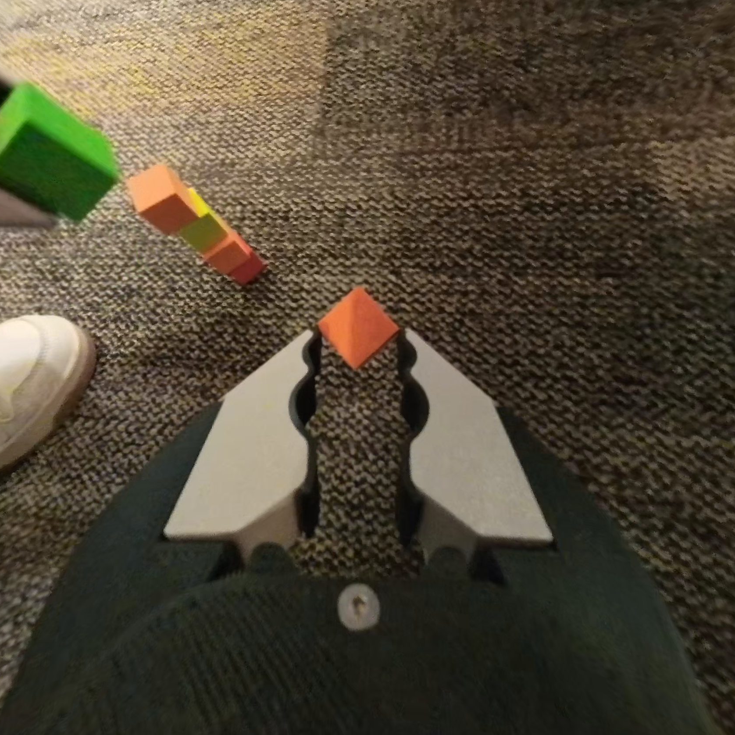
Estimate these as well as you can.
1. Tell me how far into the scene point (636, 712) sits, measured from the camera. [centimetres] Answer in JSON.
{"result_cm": 4.2}
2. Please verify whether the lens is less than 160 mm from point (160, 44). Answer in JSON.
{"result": false}
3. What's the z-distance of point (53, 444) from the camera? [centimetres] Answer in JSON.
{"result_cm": 28.4}
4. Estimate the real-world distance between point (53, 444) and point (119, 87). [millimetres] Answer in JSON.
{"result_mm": 387}
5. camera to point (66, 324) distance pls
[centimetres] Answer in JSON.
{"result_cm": 28.2}
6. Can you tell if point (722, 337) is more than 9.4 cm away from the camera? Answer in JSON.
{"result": true}
